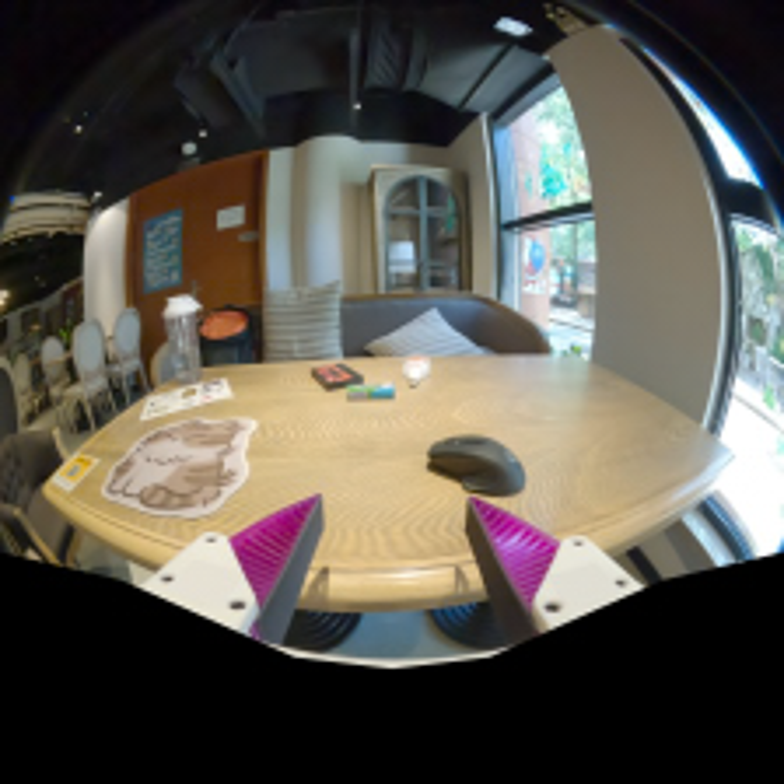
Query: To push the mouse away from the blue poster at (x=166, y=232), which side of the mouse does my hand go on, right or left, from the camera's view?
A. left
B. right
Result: A
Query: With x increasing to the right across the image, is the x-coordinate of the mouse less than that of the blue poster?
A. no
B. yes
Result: A
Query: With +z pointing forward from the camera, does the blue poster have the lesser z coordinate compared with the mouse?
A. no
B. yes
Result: A
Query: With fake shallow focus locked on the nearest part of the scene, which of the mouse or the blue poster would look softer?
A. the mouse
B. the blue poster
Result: B
